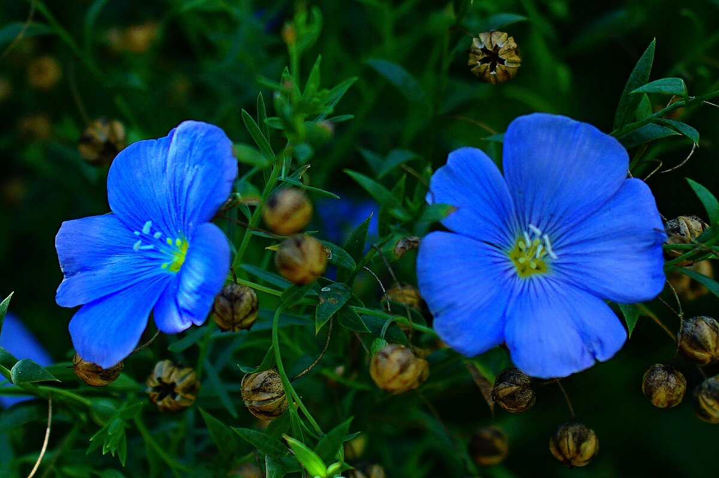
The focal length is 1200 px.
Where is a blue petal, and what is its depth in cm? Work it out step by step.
Location: (561, 169)
Edge pixels: (503, 165), (625, 175)
Apparent size = √((625 - 503)² + (175 - 165)²) = 122 px
True size ≈ 1.6 cm
Depth = focal length × true size / apparent size = 1200 × 1.6 / 122 = 15.7 cm
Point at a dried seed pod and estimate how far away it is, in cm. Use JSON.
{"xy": [494, 57], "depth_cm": 16.9}
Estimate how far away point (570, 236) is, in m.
0.165
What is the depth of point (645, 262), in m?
0.153
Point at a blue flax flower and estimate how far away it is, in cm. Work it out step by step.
Location: (540, 247)
Edge pixels: (479, 353), (592, 126)
Apparent size = √((592 - 479)² + (353 - 126)²) = 254 px
True size ≈ 3.3 cm
Depth = focal length × true size / apparent size = 1200 × 3.3 / 254 = 15.6 cm
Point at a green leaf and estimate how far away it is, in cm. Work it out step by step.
Location: (632, 85)
Edge pixels: (617, 130), (654, 39)
Apparent size = √((654 - 617)² + (130 - 39)²) = 98 px
True size ≈ 1.3 cm
Depth = focal length × true size / apparent size = 1200 × 1.3 / 98 = 15.9 cm
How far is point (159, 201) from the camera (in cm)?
16.3
